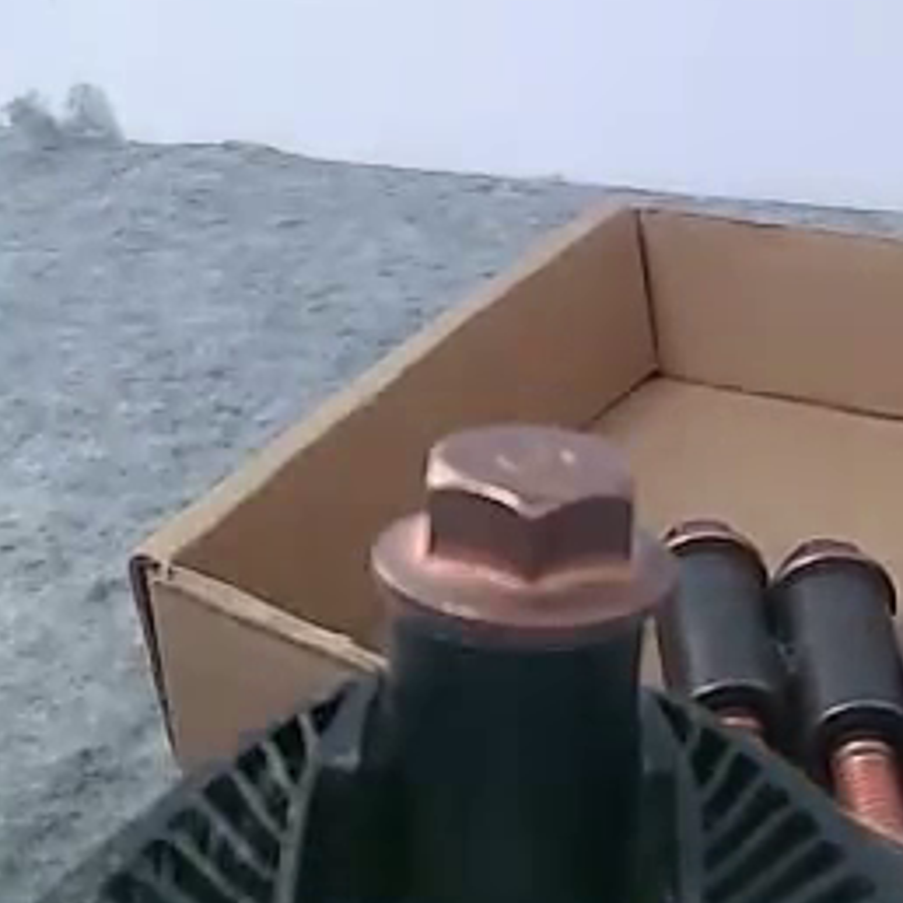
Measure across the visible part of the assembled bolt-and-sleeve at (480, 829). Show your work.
Real size: about 1.7 cm
Edge pixels: (397, 829), (631, 829)
Size in pixels = 631 - 397 = 234 px
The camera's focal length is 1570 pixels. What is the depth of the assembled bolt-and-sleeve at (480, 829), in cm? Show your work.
Distance from the camera = focal length * real size / size in pixels = 1570 * 1.7 / 234 = 11.4 cm
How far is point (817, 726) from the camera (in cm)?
22.6
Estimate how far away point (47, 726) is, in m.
0.25
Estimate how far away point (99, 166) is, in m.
0.49
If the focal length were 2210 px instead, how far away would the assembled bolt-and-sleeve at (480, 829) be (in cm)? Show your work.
Distance from the camera = focal length * real size / size in pixels = 2210 * 1.7 / 234 = 16.1 cm
